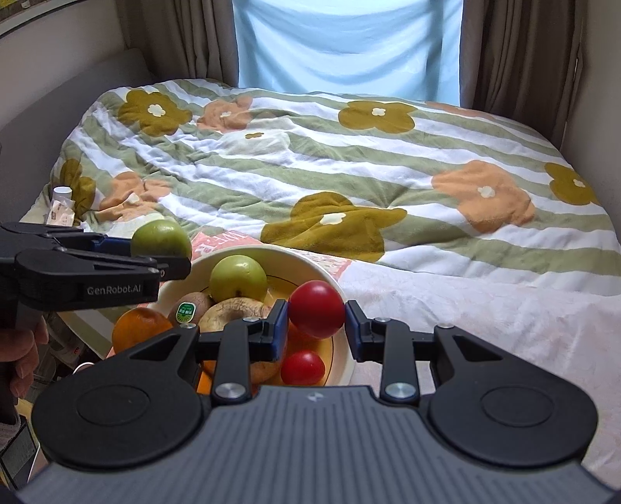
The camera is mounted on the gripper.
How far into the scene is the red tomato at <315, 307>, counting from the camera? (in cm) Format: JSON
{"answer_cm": 13.9}

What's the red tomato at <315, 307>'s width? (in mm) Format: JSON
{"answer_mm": 30}

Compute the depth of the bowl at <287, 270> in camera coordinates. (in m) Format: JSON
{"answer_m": 0.283}

